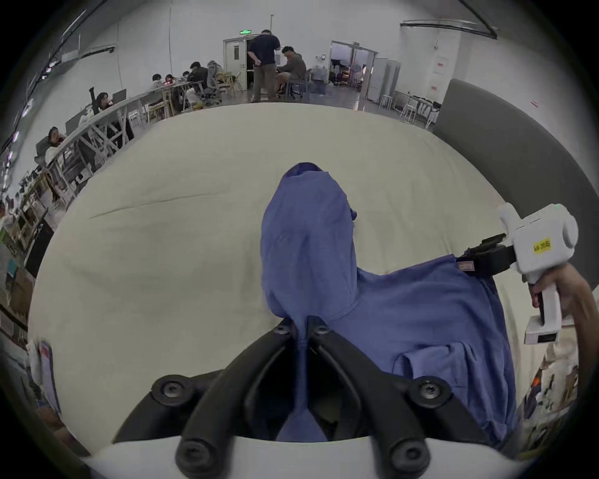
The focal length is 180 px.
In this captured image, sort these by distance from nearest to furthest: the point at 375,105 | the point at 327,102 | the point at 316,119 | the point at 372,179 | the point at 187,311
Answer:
the point at 187,311
the point at 372,179
the point at 316,119
the point at 327,102
the point at 375,105

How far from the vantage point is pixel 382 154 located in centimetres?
45.8

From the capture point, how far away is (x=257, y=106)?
0.76m

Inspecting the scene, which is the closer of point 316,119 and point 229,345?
point 229,345

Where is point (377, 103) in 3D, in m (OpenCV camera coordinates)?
(2.660, -4.713, 4.570)

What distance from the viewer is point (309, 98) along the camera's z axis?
3726 millimetres

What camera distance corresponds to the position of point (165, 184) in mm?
307

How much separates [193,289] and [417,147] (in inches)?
34.31

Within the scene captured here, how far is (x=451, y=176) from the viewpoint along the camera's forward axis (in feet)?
1.49

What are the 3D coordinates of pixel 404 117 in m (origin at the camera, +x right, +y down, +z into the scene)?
(3.243, -3.791, 4.010)

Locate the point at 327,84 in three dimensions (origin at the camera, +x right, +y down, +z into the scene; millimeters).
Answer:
(857, -4797, 4044)

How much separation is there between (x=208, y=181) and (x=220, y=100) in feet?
16.11

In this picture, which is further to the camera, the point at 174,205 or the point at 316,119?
the point at 316,119

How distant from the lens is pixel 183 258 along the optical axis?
20.8 cm

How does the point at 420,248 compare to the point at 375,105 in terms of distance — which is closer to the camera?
the point at 420,248

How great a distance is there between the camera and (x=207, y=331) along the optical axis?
0.16 meters

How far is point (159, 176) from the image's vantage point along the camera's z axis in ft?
1.07

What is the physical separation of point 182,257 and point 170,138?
2.000 ft

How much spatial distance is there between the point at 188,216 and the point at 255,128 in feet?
1.42

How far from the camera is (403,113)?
13.389 ft

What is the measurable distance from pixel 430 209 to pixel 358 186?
0.565ft

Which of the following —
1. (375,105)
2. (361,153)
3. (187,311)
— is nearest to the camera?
(187,311)

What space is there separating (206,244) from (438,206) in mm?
472
